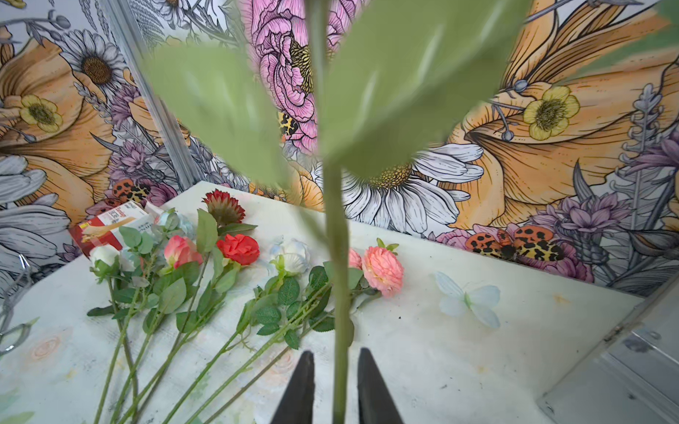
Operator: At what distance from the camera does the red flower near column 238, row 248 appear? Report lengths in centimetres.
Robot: 45.7 centimetres
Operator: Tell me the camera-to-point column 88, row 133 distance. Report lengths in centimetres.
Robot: 54.7 centimetres
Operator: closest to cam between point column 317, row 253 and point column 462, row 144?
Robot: Point column 462, row 144
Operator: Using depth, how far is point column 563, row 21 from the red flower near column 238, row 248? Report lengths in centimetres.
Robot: 55.9 centimetres
